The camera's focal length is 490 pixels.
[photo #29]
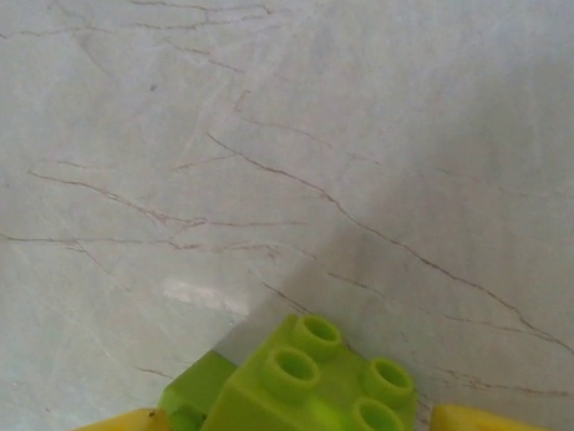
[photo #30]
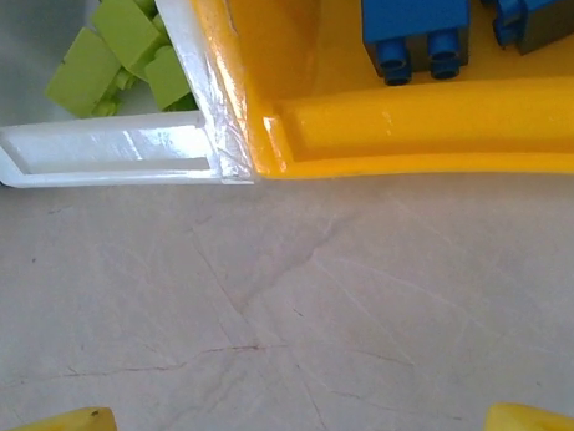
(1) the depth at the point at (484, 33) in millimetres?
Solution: about 172 mm
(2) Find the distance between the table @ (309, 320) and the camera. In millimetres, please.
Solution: about 189 mm
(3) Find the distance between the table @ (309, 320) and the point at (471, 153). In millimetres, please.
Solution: about 87 mm
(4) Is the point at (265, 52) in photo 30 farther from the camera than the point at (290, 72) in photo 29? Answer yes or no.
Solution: yes
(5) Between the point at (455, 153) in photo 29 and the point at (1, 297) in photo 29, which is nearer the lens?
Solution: the point at (455, 153) in photo 29
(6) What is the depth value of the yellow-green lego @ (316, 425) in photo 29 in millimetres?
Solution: about 76 mm
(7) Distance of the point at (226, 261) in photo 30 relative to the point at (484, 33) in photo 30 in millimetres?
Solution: about 129 mm
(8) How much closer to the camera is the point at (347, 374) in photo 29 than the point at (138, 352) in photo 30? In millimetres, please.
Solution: 125 mm
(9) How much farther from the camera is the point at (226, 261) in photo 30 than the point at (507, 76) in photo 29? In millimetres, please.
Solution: 121 mm
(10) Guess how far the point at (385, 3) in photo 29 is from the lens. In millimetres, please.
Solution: about 88 mm
